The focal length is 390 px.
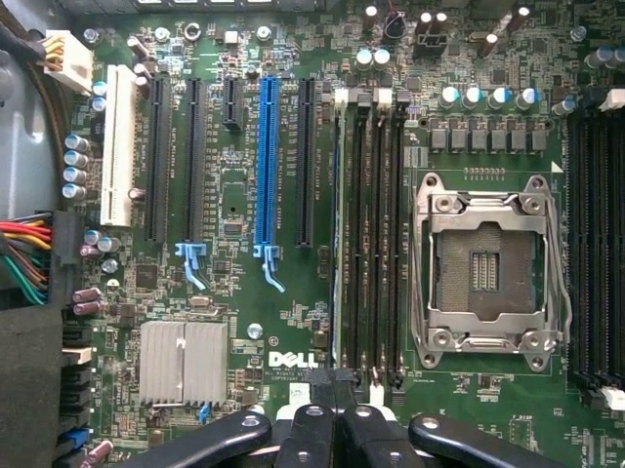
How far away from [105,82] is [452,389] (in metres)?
0.258

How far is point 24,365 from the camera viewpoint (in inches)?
6.57

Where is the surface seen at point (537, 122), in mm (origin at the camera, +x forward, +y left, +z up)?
(207, -123, 63)

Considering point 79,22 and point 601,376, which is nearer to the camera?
point 601,376

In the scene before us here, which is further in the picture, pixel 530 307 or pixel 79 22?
pixel 79 22

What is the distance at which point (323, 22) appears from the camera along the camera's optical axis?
0.215 meters

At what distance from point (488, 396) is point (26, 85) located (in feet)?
0.959

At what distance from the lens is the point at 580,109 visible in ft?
0.648

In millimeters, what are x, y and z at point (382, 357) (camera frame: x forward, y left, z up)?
(202, -37, -63)

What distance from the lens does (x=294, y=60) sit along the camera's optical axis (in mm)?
215

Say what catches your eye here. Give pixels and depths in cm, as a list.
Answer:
- shiny square socket (485, 273): 20.3 cm
- bumpy green board (234, 196): 21.4 cm

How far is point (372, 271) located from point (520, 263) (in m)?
0.078

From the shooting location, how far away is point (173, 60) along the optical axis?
8.60 inches

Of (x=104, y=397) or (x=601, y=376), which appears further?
(x=104, y=397)

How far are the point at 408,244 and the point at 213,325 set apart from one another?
0.112m

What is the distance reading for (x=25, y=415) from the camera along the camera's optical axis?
0.168m

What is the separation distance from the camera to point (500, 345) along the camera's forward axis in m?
0.198

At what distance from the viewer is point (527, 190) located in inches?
8.07
